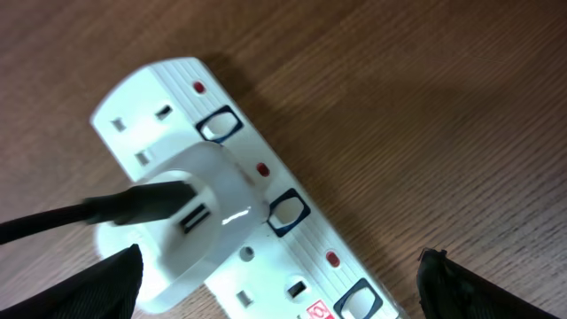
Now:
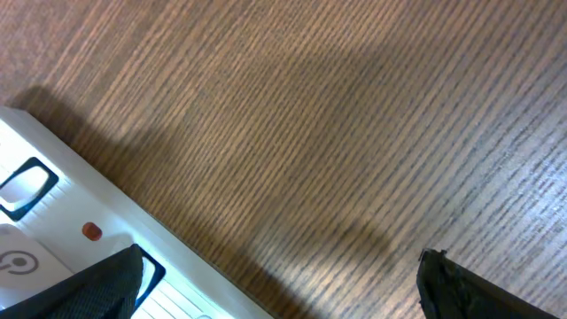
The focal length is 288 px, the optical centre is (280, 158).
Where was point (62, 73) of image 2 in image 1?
[244, 48]
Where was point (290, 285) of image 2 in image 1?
[383, 247]
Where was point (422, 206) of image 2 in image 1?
[495, 212]
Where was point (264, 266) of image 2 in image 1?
[368, 228]
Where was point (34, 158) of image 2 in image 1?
[228, 106]
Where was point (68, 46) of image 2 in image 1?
[254, 30]
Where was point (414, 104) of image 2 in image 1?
[506, 140]
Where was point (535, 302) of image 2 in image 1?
[561, 300]
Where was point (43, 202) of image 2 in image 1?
[231, 139]
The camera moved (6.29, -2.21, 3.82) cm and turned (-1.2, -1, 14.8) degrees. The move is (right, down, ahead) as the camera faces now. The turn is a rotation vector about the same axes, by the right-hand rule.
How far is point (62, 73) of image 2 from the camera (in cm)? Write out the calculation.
Match in image 1: (244, 48)
Lens distortion: small
Corrected for the turn = (244, 48) rotated by (1.2, 1, -14.8) degrees = (221, 54)
Disparity in x = 221 - 62 = 159 px
Pixels from centre = 221 - 280 = -59 px
Depth = (focal length * move right - pixels from centre * move ahead) / disparity = (288 * 6.29 - (-59) * 3.82) / 159 = (1811.52 - (-225.38)) / 159 = 2036.9 / 159 = 12.8 cm
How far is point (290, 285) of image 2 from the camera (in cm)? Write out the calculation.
Match in image 1: (383, 247)
Lens distortion: small
Corrected for the turn = (383, 247) rotated by (1.2, 1, -14.8) degrees = (407, 211)
Disparity in x = 407 - 290 = 117 px
Pixels from centre = 407 - 280 = 127 px
Depth = (focal length * move right - pixels from centre * move ahead) / disparity = (288 * 6.29 - 127 * 3.82) / 117 = (1811.52 - 485.14) / 117 = 1326.38 / 117 = 11.3 cm
